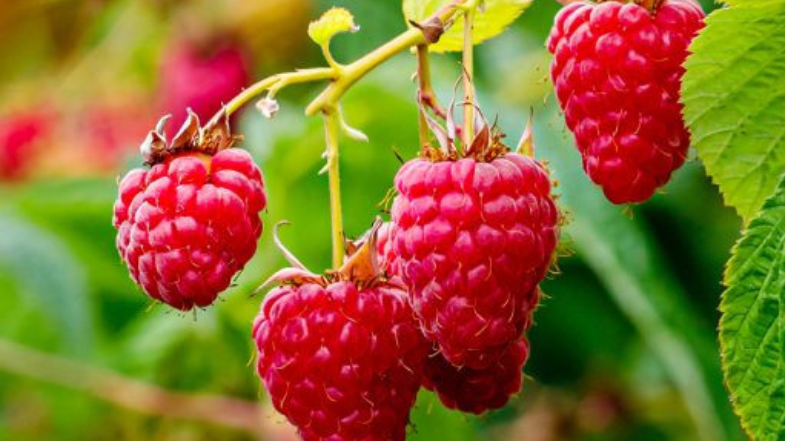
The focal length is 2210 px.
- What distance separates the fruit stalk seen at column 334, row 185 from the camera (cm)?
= 23.9
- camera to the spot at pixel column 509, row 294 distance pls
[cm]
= 23.2
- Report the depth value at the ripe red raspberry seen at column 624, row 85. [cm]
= 24.2
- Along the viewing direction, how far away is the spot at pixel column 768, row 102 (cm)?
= 23.9
